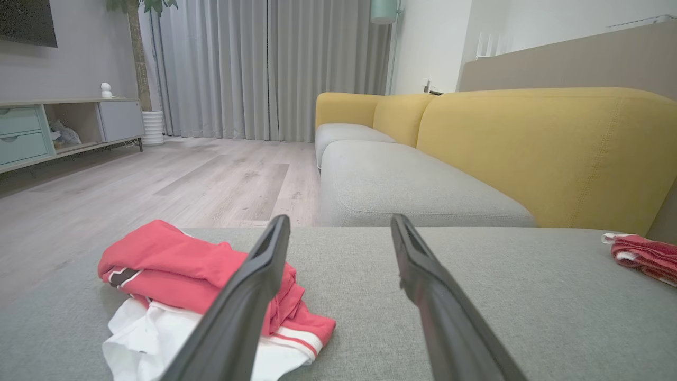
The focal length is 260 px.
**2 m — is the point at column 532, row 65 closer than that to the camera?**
Yes

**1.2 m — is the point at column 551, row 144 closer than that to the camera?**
Yes

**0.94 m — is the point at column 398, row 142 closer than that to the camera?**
No

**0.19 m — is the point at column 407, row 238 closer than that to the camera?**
Yes

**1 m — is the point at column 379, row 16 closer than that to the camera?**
No

